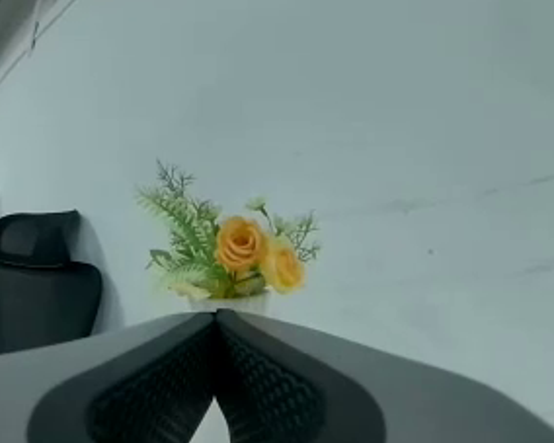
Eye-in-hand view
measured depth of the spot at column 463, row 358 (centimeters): 36.2
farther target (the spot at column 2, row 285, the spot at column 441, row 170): spot at column 2, row 285
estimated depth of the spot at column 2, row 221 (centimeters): 66.1
